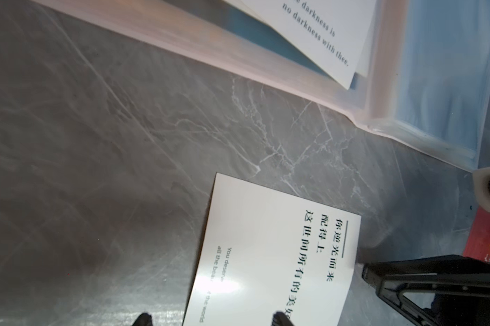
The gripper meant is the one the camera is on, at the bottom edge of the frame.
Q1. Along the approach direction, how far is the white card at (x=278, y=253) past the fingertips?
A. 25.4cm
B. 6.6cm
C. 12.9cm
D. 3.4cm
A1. B. 6.6cm

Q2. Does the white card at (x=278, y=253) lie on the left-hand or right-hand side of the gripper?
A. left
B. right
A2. B. right

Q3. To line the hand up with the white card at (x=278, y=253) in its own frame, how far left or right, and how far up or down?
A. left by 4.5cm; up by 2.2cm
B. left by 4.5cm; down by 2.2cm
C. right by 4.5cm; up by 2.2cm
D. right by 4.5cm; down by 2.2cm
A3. D. right by 4.5cm; down by 2.2cm

